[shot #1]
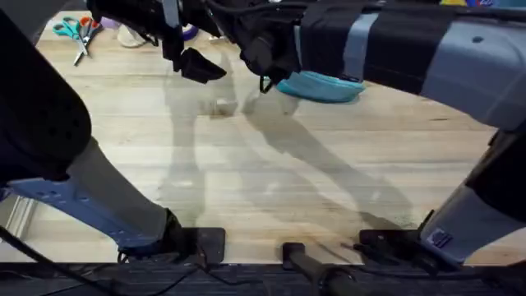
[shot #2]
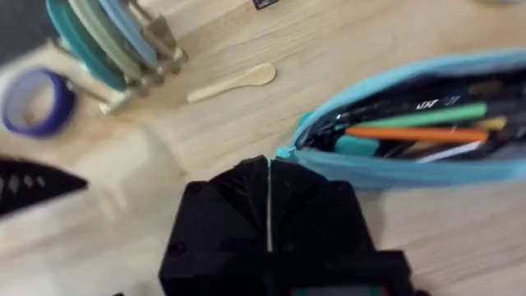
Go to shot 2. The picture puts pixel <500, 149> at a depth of twenty-five centimetres.
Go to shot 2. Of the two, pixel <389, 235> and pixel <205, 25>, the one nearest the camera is pixel <389, 235>.
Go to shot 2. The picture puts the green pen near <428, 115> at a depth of twenty-six centimetres.
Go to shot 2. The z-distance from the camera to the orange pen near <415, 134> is twenty-five centimetres.
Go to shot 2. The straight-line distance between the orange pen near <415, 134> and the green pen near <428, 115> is two centimetres.
